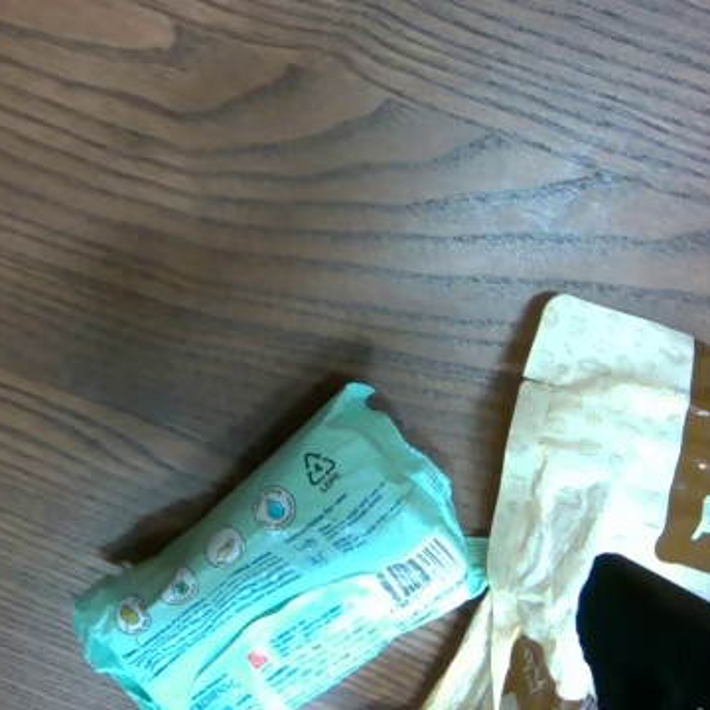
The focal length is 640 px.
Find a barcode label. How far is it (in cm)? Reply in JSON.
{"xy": [425, 574], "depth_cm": 19.7}
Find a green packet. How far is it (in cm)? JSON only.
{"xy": [328, 559], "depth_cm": 19.3}
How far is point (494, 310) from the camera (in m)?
0.198
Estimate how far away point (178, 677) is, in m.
0.207
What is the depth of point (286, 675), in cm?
20.6
